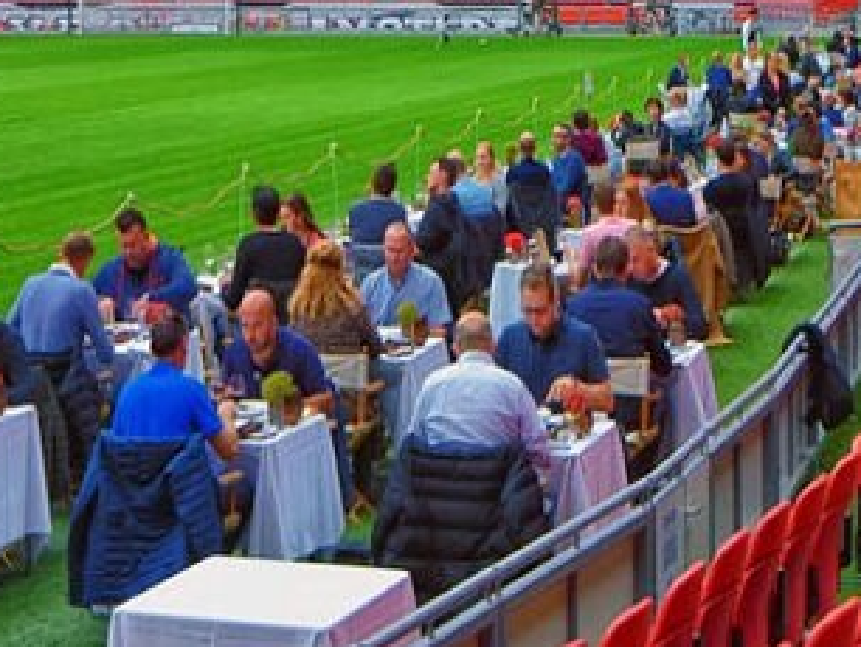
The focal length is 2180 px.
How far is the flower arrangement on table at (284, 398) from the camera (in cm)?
1007.8
